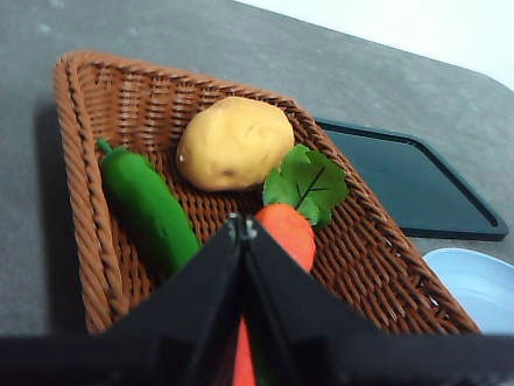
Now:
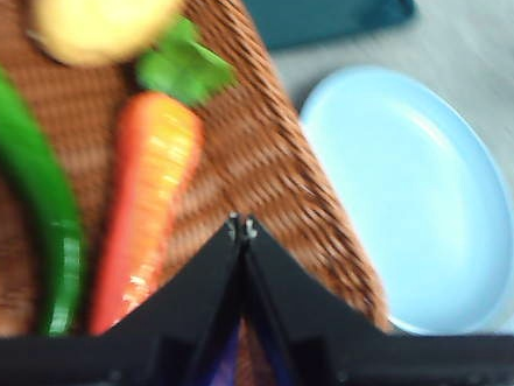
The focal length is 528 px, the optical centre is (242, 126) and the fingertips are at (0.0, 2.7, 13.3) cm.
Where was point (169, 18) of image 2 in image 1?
[287, 151]
